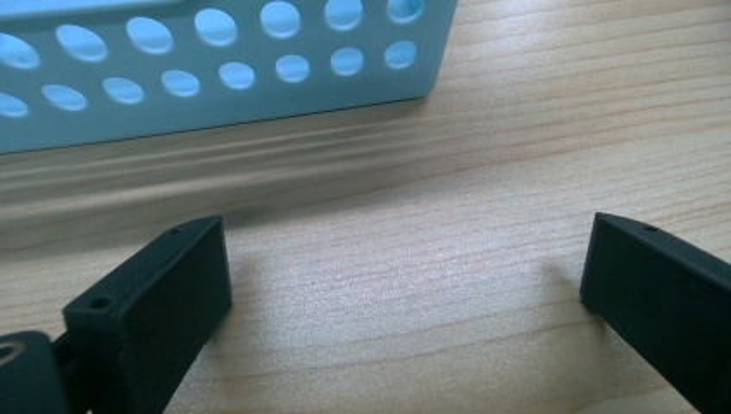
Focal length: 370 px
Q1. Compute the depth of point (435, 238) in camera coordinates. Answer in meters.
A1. Roughly 0.104m.

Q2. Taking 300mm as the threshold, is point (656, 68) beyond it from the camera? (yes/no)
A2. no

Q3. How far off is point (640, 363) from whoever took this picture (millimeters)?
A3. It's roughly 90mm from the lens.

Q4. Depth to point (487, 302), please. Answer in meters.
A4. I'd say 0.096m.

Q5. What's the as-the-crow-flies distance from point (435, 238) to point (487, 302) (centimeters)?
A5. Approximately 2.1cm.

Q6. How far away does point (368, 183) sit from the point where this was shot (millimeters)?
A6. I'd estimate 112mm.

